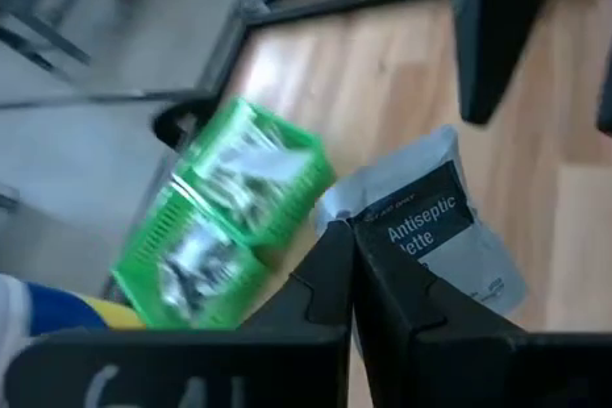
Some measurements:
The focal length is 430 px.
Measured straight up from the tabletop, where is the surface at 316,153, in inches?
approximately 2.1 in
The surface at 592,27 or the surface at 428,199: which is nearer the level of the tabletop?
the surface at 592,27
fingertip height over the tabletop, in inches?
approximately 9.3 in
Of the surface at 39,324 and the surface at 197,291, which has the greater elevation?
the surface at 39,324
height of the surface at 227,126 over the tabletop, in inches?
approximately 2.1 in
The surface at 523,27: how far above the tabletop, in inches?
approximately 8.2 in
